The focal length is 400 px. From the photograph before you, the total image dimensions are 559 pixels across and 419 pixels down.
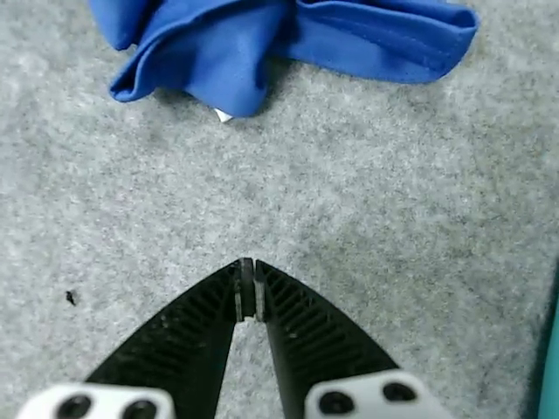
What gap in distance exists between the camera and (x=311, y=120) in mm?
170

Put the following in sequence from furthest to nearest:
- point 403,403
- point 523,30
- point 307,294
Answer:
point 523,30, point 307,294, point 403,403

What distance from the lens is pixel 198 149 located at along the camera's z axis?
0.569 ft

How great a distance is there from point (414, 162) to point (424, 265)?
43mm

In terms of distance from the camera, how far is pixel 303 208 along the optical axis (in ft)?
0.55

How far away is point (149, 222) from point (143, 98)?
54 mm

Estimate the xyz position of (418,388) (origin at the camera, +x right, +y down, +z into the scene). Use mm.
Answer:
(29, 35, 76)

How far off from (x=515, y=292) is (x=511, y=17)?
113mm

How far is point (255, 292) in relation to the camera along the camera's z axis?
0.12m

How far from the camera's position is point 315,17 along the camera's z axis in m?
0.16

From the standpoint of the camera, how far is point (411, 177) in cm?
16.5

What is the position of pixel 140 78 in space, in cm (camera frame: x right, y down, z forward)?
(-4.8, -4.7, 15.0)

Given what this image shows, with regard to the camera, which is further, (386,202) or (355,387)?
(386,202)

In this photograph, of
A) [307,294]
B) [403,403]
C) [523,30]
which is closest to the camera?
[403,403]

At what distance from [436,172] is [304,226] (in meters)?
0.06

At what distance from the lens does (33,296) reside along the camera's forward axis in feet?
0.57

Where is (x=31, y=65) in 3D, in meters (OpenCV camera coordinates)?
(-0.103, -0.060, 0.173)

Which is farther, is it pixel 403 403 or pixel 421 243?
pixel 421 243

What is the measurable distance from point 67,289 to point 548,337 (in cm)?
20.7

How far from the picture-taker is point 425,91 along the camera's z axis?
16.8 centimetres

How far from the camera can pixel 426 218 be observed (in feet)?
0.54

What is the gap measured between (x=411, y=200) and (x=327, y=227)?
1.44 inches
